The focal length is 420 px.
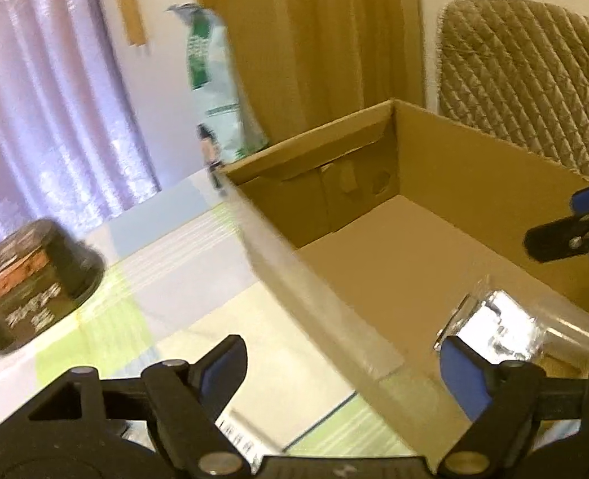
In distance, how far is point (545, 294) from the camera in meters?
0.346

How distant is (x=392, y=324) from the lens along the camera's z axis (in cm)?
36.9

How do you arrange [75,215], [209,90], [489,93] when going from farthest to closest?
[75,215]
[489,93]
[209,90]

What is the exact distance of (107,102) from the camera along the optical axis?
4.121ft

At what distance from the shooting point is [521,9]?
579 mm

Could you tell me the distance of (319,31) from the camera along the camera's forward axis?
2.286 ft

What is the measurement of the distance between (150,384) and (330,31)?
29.64 inches

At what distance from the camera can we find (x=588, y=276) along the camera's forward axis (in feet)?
0.991

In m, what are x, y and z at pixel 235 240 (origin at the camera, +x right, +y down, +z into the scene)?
(-0.073, 0.001, 0.513)

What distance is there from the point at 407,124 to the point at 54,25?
3.956ft

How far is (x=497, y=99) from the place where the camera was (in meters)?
0.702

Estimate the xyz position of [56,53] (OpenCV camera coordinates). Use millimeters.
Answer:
(-773, -579, 1089)

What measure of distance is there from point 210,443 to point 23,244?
0.488m

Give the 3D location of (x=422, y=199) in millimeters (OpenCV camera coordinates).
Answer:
(151, -48, 482)

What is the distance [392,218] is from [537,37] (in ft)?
1.478

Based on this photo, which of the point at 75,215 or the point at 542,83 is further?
the point at 75,215

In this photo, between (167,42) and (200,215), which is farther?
(167,42)

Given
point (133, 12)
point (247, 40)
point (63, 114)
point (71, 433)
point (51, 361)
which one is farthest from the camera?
point (63, 114)

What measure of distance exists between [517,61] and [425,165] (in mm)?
394

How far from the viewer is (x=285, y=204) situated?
43.3 cm

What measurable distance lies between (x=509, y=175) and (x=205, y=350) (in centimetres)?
32.7

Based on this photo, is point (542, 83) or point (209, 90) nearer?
point (209, 90)

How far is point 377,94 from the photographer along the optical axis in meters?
0.849
